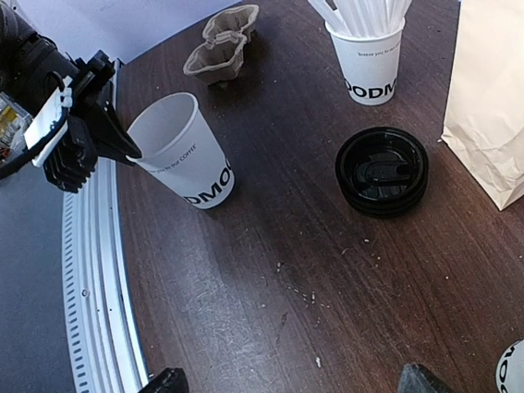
How wide is the black lid @ x=381, y=165 where the fingers would close on it? Roughly is fine.
Answer:
3 inches
